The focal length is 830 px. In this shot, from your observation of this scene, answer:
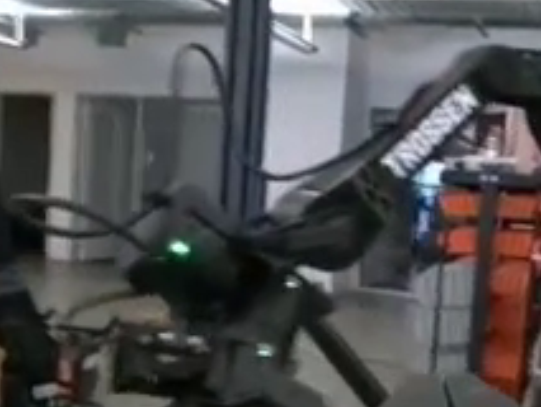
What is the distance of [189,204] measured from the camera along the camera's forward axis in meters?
0.561

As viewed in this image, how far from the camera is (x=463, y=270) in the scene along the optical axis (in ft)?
8.593

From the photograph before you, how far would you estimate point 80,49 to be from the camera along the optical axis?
16.085 feet

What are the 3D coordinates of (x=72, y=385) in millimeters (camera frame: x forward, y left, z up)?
(954, 224, -210)

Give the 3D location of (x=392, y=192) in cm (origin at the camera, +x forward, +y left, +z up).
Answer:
(59.5, -9.1, 0.8)

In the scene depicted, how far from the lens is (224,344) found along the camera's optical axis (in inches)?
20.89

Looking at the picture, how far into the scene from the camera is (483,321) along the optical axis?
255.2 centimetres

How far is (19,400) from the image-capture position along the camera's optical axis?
92.9cm

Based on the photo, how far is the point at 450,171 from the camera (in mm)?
2595

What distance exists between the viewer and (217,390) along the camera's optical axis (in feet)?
1.609

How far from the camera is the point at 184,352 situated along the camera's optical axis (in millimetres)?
517

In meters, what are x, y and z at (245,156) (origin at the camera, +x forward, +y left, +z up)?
(0.800, 0.022, 0.044)

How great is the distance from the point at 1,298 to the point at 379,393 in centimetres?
41.6
